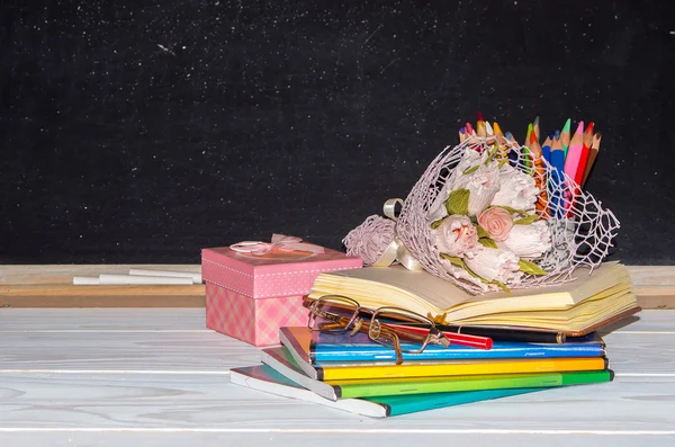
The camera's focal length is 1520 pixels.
the blue notebook near (x=439, y=352) depth from viewpoint:
1.03m
the bouquet of flowers near (x=489, y=222) z distance from camera:
1.10m
the blue notebook near (x=439, y=352) span:
0.22m
